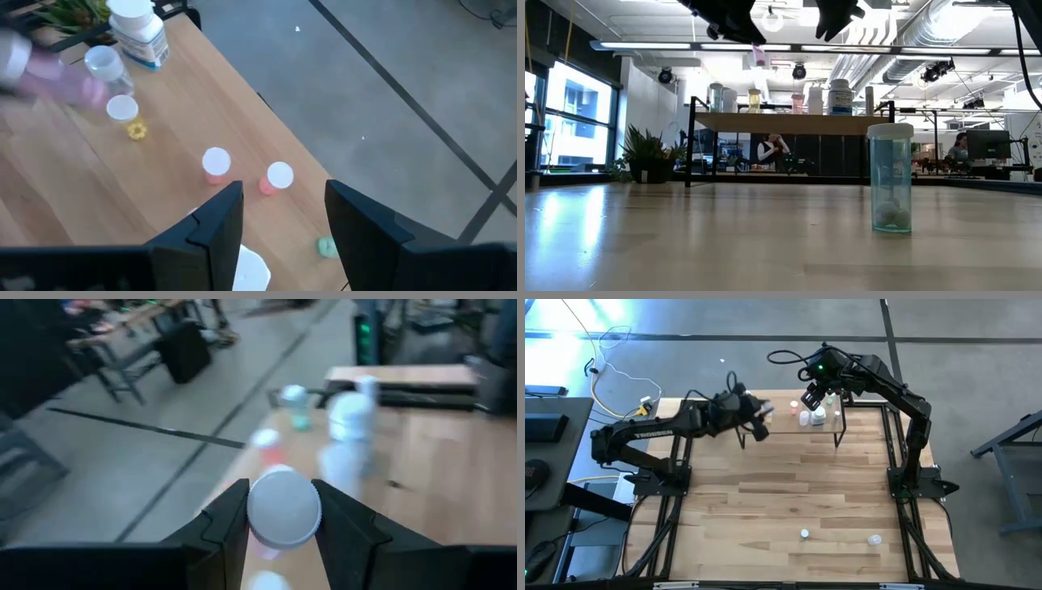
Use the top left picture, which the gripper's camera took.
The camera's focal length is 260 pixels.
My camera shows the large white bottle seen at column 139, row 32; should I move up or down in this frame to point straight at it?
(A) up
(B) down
(A)
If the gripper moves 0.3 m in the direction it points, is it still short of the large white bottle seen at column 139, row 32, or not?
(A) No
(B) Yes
(A)
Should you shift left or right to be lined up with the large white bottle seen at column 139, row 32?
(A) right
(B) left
(B)
